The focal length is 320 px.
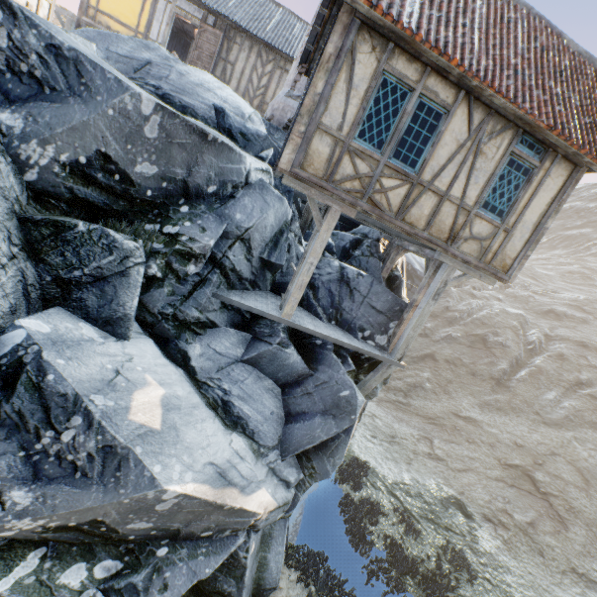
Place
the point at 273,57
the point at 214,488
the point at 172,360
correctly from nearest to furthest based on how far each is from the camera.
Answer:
1. the point at 214,488
2. the point at 172,360
3. the point at 273,57

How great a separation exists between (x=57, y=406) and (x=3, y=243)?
7.25ft

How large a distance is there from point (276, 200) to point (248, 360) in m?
4.10

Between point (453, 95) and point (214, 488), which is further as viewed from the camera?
point (453, 95)

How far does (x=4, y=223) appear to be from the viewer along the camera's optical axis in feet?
13.6

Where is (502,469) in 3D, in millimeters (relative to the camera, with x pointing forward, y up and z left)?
(16306, -8965, -10653)

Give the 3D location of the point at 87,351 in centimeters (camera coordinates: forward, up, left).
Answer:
(457, -78, 304)

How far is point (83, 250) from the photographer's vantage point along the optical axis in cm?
494

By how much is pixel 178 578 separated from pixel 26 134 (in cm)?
745

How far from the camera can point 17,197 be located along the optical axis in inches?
173

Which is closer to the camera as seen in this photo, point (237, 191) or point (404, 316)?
point (237, 191)

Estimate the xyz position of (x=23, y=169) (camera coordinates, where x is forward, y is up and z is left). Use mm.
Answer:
(4460, 1782, 3824)

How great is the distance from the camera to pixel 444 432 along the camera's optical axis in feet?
61.1

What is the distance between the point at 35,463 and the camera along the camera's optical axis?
3995 mm

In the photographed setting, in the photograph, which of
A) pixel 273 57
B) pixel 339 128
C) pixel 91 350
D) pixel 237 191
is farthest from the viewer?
pixel 273 57

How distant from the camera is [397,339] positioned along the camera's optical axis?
8.82m

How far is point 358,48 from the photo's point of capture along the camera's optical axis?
604 centimetres

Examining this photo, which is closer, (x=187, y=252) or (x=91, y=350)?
(x=91, y=350)

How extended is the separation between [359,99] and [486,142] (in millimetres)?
2920

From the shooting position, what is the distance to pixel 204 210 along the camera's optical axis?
22.3 ft

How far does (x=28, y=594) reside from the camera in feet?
14.8

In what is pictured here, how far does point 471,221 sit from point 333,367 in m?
4.81

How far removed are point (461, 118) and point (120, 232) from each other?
23.4 ft
